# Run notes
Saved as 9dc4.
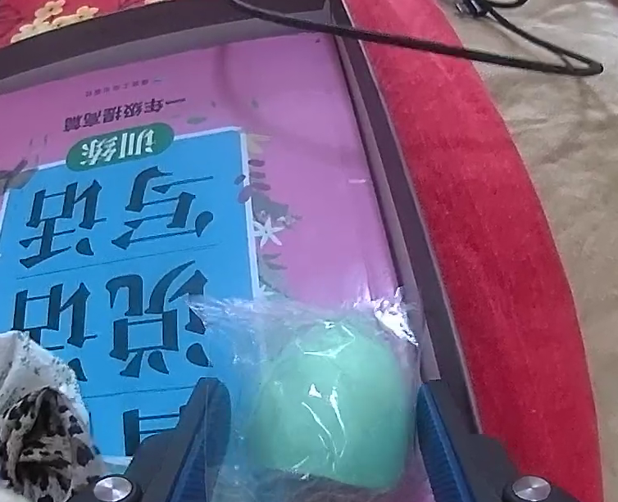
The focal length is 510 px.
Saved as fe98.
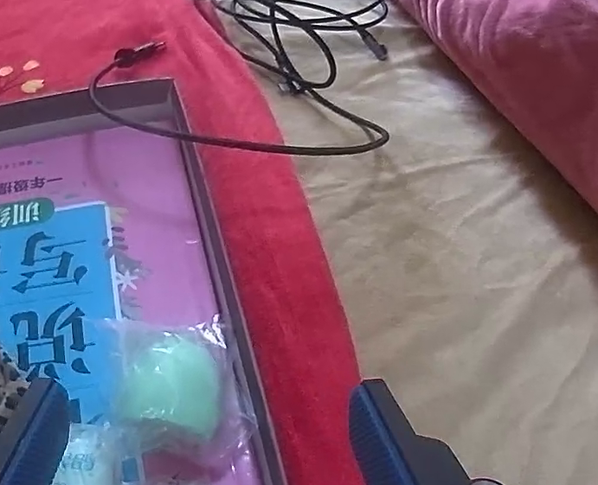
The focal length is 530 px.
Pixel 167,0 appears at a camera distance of 17.3 inches.
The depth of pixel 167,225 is 11.1 inches.
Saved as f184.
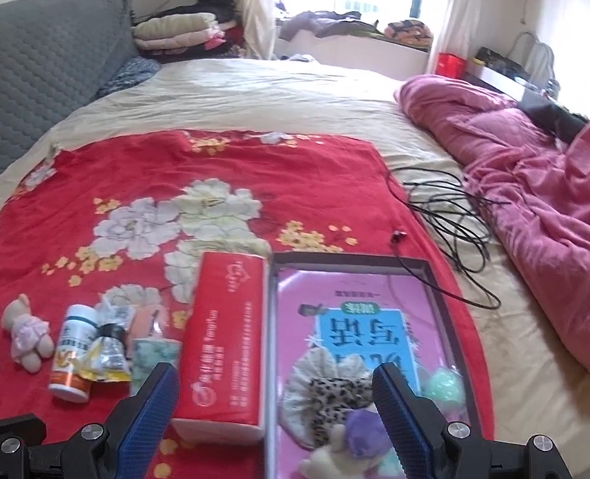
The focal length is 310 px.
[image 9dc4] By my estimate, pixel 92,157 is 8.2 inches from the camera.
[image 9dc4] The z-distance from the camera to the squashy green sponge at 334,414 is 4.3 inches.
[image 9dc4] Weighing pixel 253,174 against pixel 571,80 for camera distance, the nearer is pixel 253,174.
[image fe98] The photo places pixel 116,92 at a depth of 12.1 inches.
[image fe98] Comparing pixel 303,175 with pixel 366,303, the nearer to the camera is pixel 366,303.
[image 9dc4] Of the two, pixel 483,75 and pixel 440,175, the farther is pixel 483,75.
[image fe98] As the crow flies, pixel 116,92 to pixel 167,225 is 3.8 inches.
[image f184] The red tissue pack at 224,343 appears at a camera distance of 9.8 inches.
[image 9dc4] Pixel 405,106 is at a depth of 7.7 inches.
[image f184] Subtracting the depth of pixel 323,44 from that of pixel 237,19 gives -16.3 inches.
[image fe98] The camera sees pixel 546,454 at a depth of 9.3 inches.
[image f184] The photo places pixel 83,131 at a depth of 30.6 inches.
